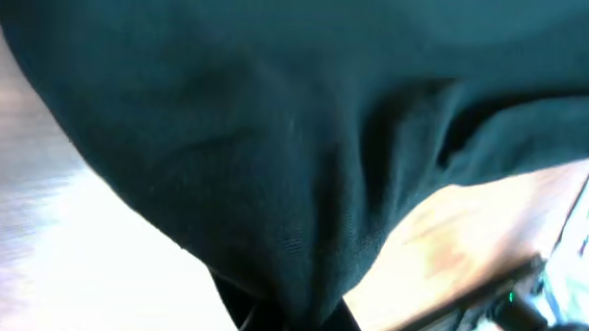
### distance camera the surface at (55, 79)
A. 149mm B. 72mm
A

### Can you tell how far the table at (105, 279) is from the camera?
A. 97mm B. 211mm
B

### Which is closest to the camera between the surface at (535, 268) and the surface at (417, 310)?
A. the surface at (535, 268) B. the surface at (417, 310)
B

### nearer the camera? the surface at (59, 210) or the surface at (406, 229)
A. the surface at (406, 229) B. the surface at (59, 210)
B

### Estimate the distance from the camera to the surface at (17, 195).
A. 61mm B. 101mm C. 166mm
C

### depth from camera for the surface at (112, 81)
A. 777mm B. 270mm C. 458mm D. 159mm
D

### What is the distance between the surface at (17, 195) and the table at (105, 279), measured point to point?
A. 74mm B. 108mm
A

